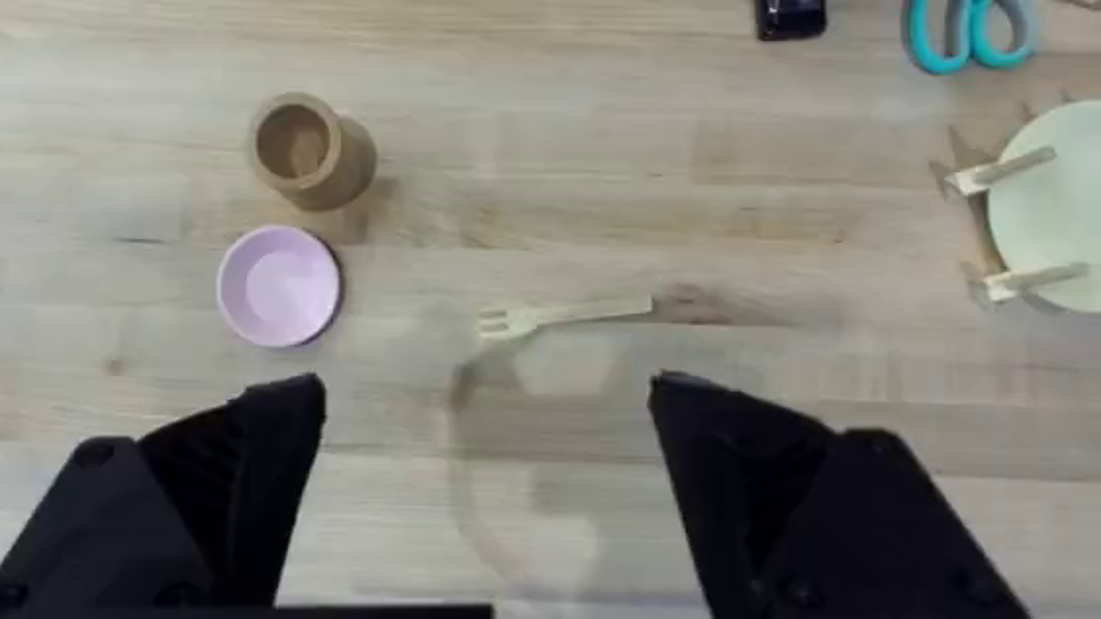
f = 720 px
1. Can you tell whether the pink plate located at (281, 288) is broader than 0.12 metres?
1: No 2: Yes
1: No
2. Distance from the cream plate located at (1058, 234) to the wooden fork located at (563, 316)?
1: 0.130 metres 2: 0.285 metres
2: 0.285 metres
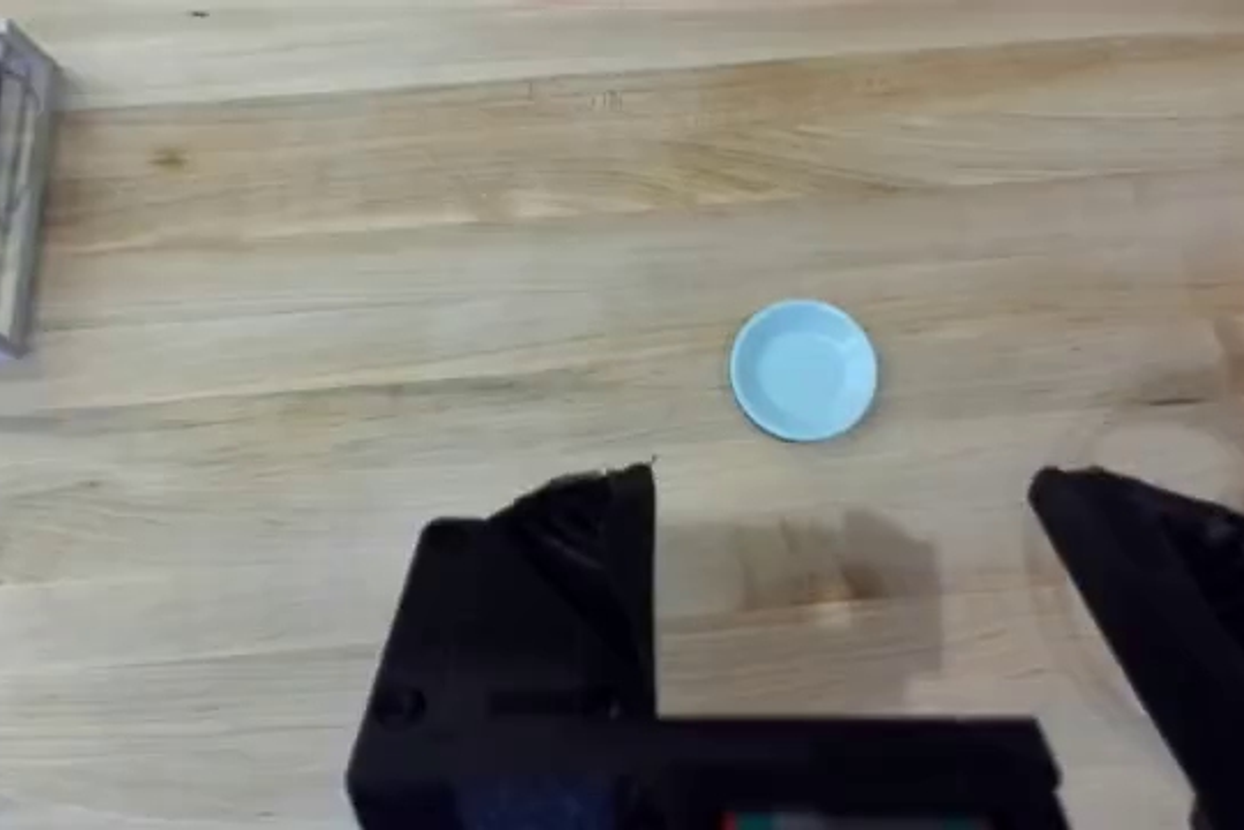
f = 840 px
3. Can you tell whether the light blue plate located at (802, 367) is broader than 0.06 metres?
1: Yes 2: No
1: Yes
